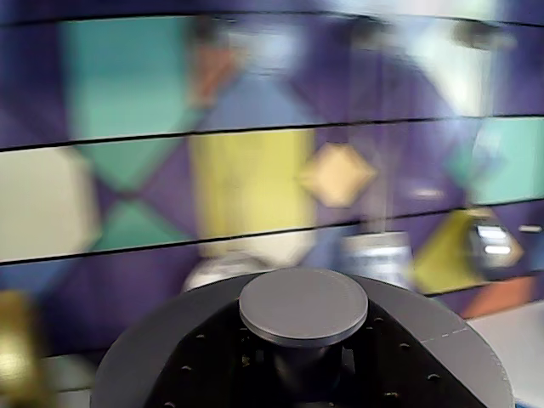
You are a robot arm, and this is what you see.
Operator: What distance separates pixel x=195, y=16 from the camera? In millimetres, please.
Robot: The camera is separated from pixel x=195, y=16 by 250mm.
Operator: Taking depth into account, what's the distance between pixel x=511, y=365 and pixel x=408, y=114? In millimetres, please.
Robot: Pixel x=511, y=365 and pixel x=408, y=114 sit about 173mm from each other.
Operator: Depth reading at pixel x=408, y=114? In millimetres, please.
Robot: Along the camera's viewing axis, pixel x=408, y=114 is 311mm out.
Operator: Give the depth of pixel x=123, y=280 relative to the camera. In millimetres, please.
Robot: The camera is separated from pixel x=123, y=280 by 287mm.
